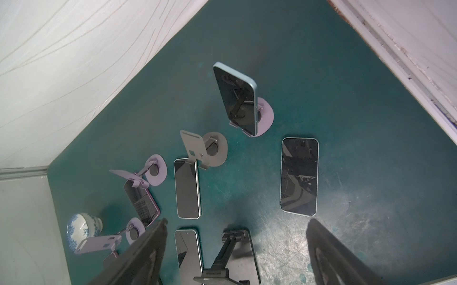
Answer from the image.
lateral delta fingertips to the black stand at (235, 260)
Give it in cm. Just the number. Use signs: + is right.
0.2
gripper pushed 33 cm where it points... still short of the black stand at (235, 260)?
no
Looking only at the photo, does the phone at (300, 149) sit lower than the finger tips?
no
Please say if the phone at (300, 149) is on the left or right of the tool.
right
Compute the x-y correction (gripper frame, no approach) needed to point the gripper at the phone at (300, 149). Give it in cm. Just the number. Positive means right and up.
(13.9, -8.2)
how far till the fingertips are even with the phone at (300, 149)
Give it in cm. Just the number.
23.3
